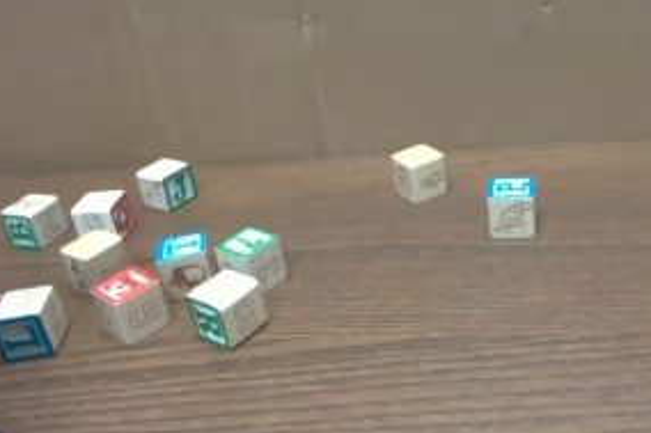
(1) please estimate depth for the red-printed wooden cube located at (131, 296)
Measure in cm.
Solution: roughly 42.6 cm
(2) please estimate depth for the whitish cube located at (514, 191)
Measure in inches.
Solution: roughly 18.8 in
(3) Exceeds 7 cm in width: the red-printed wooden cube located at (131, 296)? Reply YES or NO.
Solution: NO
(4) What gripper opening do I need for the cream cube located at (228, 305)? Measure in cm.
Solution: roughly 4.4 cm
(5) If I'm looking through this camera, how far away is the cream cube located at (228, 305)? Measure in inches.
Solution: roughly 16.0 in
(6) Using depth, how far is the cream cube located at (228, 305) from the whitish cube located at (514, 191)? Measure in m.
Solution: roughly 0.191 m
